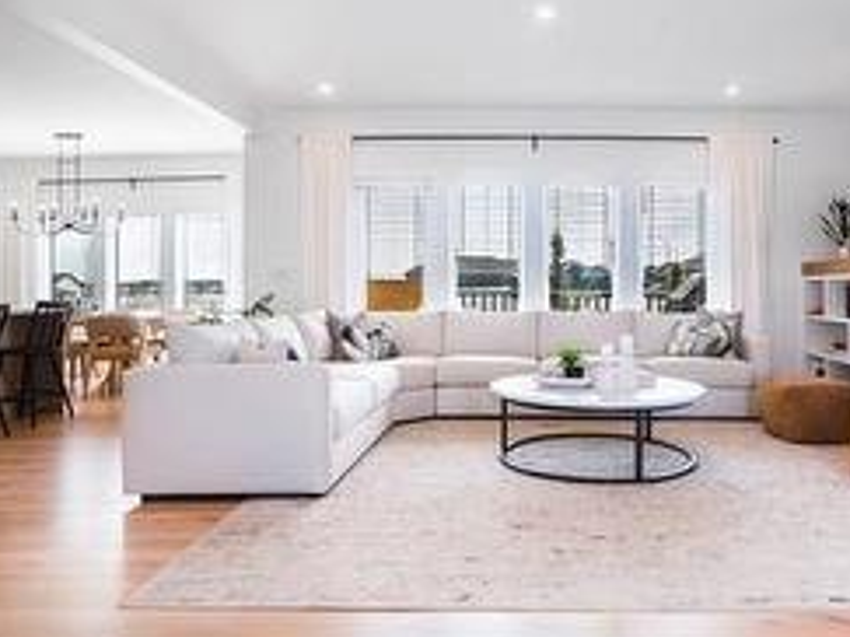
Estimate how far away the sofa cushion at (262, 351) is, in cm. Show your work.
Edges: (234, 355), (298, 355)
Physical size ≈ 32.0 cm
Size in pixels = 298 − 234 = 64 px
Focal length ≈ 830 px
Depth = focal length × physical size / size in pixels = 830 × 32.0 / 64 = 415.0 cm
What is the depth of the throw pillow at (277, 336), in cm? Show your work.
Edges: (251, 319), (309, 360)
Physical size ≈ 40.8 cm
Size in pixels = √((309 − 251)² + (360 − 319)²) = 71 px
Depth = focal length × physical size / size in pixels = 830 × 40.8 / 71 = 477.0 cm
